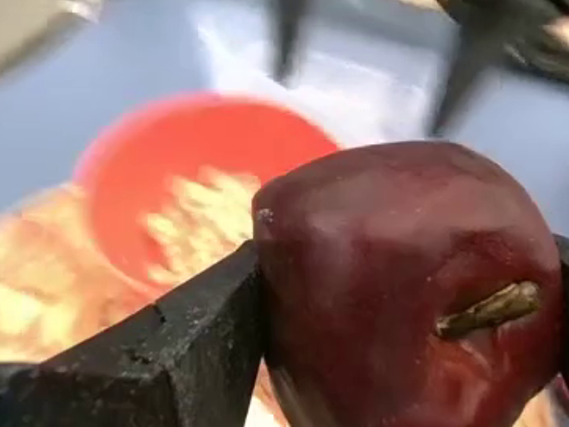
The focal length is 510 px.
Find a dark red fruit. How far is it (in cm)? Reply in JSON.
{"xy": [406, 297], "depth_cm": 7.8}
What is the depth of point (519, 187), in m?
0.10
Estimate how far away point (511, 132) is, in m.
0.48
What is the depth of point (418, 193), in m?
0.09
